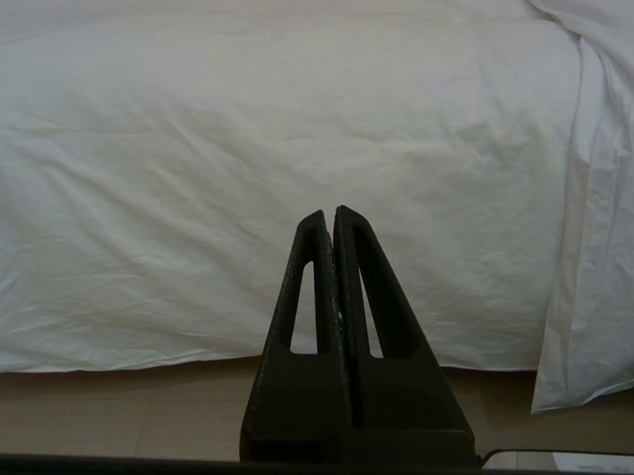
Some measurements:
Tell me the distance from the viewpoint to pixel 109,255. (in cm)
54.6

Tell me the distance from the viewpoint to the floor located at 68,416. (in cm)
76.4

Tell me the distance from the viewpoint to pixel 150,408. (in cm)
78.2

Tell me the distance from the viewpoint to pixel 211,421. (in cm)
77.2

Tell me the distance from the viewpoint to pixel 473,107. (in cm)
52.1

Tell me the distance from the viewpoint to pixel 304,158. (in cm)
51.9

